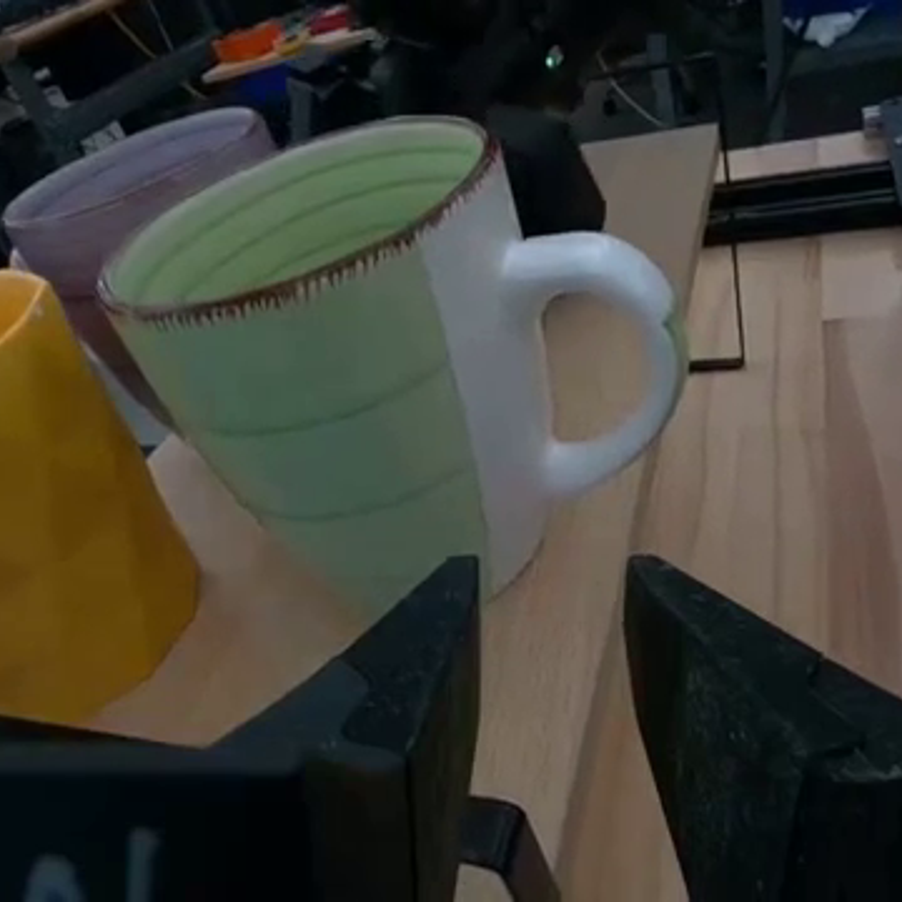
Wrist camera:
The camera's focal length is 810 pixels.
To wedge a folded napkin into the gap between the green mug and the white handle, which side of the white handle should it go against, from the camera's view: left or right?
left
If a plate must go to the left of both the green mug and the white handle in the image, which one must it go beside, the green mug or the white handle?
the green mug
